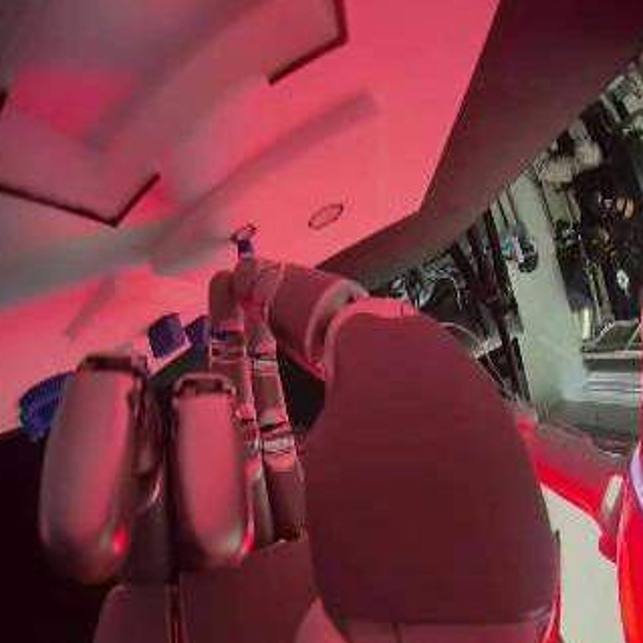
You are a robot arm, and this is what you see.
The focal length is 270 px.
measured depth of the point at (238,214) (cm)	11.6
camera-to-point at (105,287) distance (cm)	10.5
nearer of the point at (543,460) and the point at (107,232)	point at (107,232)
